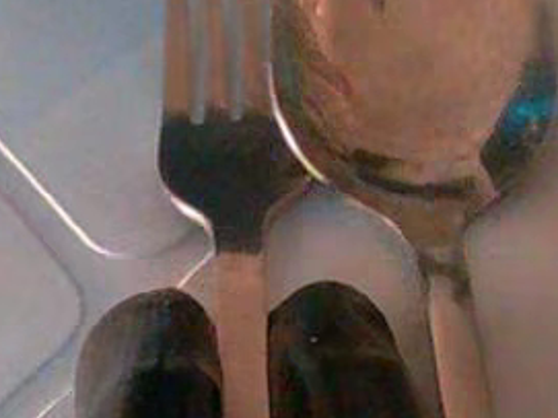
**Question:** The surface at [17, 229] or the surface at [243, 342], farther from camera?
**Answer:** The surface at [17, 229].

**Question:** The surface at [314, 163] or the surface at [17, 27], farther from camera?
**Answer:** The surface at [17, 27].

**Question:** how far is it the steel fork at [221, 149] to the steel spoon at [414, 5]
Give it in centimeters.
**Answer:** 3.3 cm.

